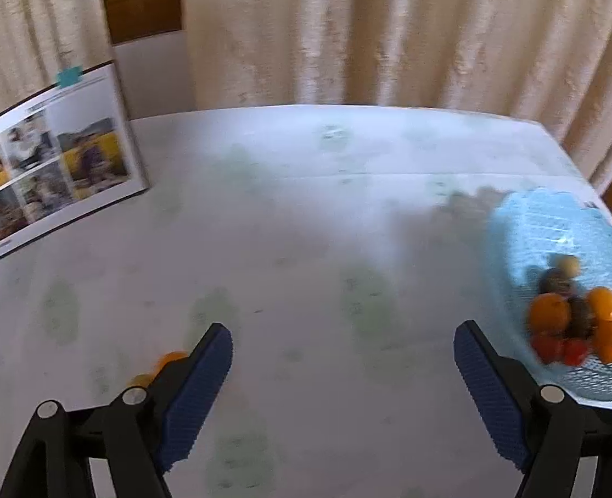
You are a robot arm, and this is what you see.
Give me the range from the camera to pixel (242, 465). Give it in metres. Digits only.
0.189
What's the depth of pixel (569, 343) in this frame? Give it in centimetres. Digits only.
21.0
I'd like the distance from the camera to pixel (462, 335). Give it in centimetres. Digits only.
10.4
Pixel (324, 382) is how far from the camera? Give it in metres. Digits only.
0.226
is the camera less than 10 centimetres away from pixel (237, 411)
no
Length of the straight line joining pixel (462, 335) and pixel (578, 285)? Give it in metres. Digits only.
0.277
